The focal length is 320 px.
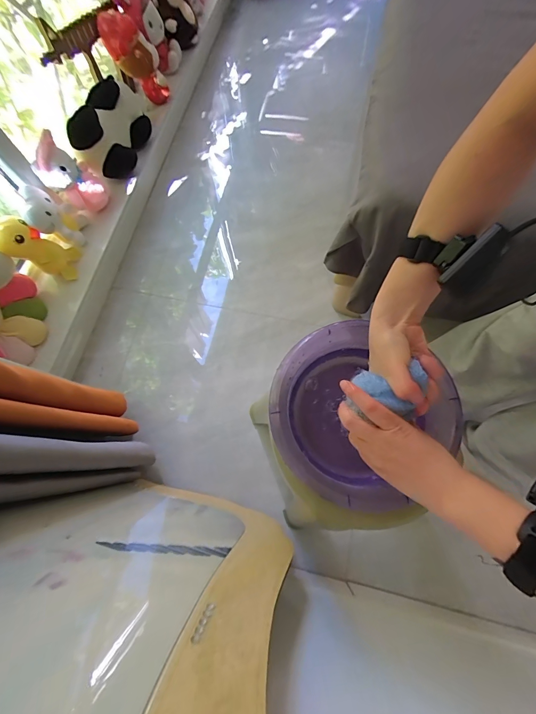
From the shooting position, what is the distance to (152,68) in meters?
1.228

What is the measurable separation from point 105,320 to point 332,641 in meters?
1.130

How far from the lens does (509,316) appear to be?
62.2cm

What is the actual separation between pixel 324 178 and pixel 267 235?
0.327 meters

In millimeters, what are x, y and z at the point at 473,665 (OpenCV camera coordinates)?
(388, 581, 600)

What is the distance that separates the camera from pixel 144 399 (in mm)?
1020

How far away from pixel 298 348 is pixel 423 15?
1.094 meters

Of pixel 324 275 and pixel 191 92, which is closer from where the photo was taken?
pixel 324 275

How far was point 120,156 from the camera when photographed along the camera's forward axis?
1098 mm

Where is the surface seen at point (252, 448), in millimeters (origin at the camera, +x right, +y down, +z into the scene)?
(-47, 283, 986)

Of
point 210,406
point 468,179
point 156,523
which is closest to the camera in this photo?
point 468,179

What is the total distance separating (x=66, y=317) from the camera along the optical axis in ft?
3.474

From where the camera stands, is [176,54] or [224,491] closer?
[224,491]

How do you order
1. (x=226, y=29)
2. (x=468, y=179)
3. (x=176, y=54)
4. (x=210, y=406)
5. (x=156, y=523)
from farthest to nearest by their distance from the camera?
(x=226, y=29), (x=176, y=54), (x=210, y=406), (x=156, y=523), (x=468, y=179)

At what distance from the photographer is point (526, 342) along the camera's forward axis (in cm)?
58.1

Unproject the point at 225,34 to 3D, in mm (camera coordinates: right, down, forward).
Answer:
(-220, -1679, 1659)

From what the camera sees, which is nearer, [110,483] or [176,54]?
[110,483]

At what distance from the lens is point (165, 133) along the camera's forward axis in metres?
1.306

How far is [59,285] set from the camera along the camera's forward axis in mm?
1051

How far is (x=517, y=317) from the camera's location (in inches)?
23.60

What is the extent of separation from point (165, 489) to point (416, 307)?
832mm

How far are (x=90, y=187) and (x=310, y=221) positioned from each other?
0.765 m

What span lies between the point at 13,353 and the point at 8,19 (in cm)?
114.1
